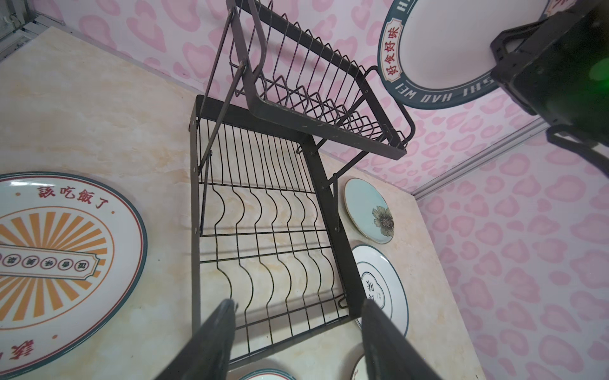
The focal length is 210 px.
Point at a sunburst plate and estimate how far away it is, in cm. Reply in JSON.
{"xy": [59, 250], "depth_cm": 24.9}
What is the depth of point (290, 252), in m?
0.419
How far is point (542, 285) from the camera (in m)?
0.576
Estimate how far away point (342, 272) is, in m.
0.429
